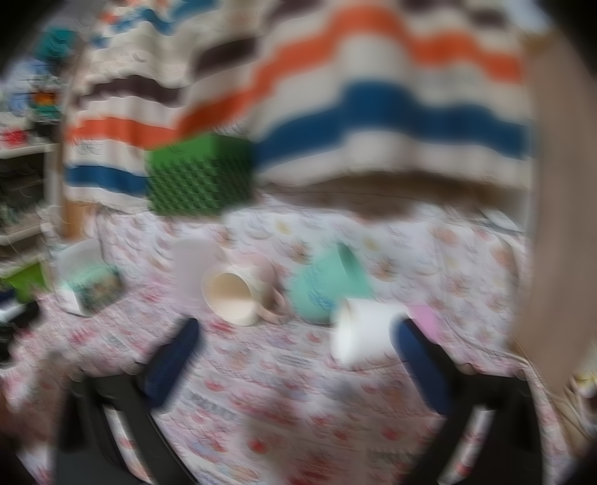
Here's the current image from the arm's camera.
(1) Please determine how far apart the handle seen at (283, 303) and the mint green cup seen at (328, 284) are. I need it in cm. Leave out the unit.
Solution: 11.0
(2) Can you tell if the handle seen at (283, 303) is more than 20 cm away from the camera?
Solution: Yes.
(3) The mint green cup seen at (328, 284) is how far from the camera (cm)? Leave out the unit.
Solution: 26.8
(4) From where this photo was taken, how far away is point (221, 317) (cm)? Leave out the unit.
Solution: 31.5
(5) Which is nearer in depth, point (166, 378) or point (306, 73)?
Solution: point (166, 378)
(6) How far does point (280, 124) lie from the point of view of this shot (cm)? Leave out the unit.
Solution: 33.5
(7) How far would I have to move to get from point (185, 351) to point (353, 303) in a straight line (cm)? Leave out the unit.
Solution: 17.1
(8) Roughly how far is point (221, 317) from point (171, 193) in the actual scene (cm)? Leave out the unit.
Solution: 24.1
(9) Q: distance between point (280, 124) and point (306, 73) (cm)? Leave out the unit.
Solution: 9.9
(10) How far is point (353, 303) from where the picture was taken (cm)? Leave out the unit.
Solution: 21.9
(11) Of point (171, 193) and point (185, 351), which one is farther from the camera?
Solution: point (171, 193)
